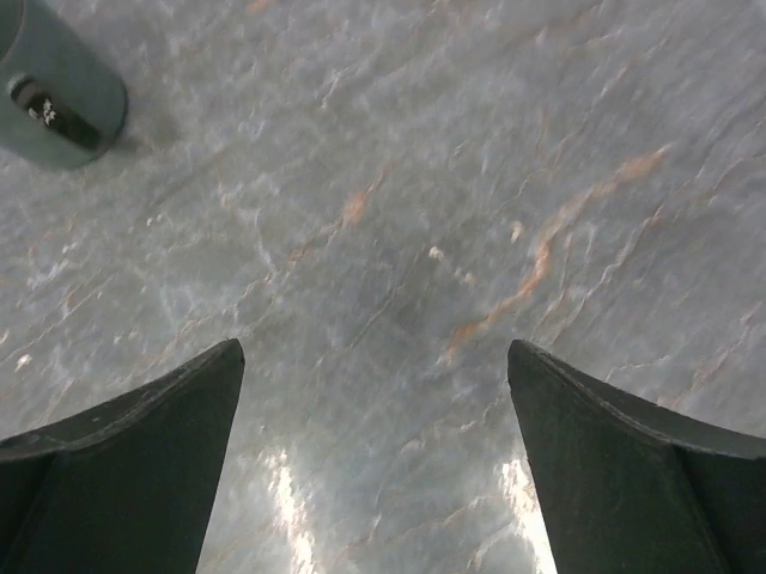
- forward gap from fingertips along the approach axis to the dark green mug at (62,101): 17.2 centimeters
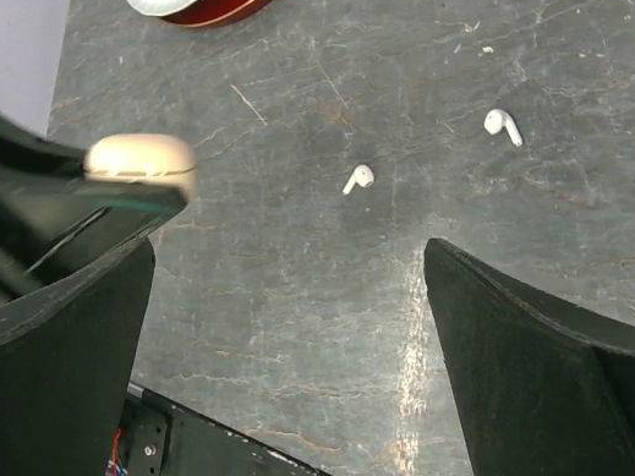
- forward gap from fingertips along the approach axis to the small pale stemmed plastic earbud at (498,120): 17.5 centimeters
